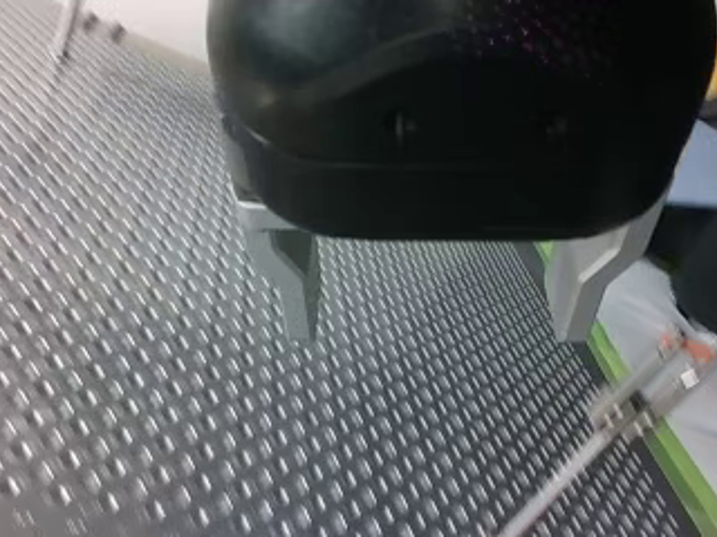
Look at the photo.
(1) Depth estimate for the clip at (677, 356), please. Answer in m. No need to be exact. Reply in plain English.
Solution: The distance from the camera to the clip at (677, 356) is 0.30m.
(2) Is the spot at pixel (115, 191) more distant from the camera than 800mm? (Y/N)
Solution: N
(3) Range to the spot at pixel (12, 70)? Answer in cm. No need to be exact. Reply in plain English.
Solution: From the viewpoint of this photo, the spot at pixel (12, 70) is 60cm away.
